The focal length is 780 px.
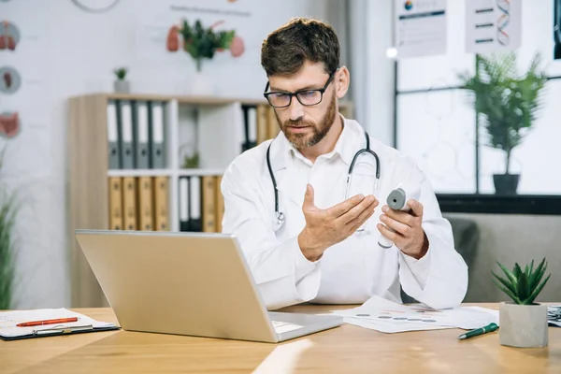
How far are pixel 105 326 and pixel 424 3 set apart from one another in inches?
124

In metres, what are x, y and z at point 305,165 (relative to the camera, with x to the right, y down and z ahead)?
(0.07, -0.06, 2.31)

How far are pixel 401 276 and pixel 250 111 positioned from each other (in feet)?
7.38

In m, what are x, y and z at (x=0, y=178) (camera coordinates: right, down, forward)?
(-1.31, -0.04, 3.65)

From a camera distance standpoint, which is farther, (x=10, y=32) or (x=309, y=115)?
(x=10, y=32)

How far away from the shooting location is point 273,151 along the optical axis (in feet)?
7.63

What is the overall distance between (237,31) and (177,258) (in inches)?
121

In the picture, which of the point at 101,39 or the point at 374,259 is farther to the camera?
the point at 101,39

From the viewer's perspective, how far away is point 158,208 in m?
3.78

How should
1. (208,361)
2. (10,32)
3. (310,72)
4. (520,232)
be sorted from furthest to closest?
(10,32), (520,232), (310,72), (208,361)

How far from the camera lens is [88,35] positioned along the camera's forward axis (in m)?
3.87

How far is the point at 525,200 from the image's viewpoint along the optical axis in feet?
12.0

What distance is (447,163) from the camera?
420cm

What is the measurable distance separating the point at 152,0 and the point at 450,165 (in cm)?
179

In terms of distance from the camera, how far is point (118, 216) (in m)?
3.65

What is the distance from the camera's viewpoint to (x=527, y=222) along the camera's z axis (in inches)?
113

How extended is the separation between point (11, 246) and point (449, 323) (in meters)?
2.60

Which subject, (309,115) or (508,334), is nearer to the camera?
(508,334)

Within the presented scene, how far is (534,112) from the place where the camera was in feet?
12.1

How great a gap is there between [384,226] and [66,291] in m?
2.51

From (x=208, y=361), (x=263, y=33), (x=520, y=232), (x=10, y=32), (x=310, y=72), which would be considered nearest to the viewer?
(x=208, y=361)

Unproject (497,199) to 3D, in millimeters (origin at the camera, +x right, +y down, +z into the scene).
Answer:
(1051, 61, 3768)

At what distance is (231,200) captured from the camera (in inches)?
89.3
